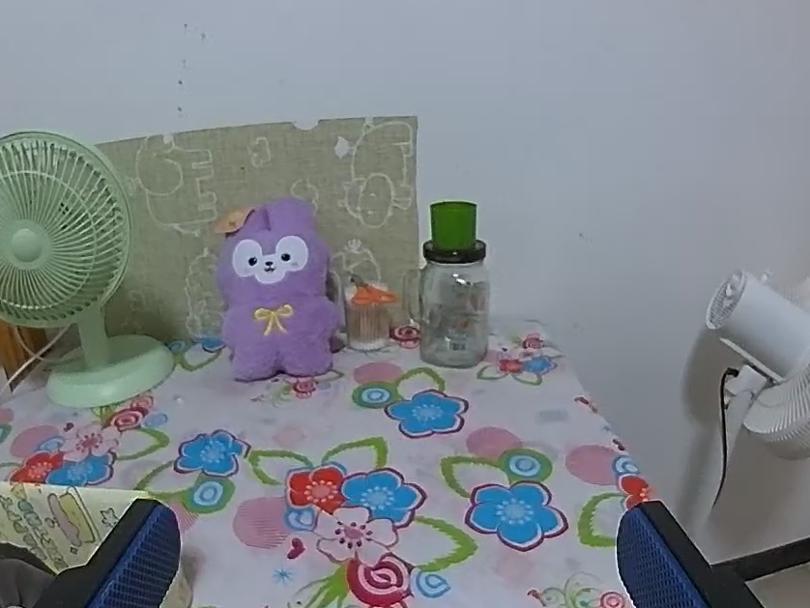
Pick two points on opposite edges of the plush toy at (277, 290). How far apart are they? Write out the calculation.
Physical span ≈ 12.7 cm
Opposite edges: (222, 296), (326, 285)
Span in the image = √((326 - 222)² + (296 - 285)²) = 105 px
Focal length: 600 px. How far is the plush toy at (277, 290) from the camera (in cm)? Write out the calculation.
Depth = focal length · physical span / span in the image = 600 · 12.7 / 105 = 72.6 cm
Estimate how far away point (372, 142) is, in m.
0.73
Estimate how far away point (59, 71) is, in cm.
64.4
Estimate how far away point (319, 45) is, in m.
0.68
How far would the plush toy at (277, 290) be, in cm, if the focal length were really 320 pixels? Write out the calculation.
Depth = focal length · physical span / span in the image = 320 · 12.7 / 105 = 38.7 cm
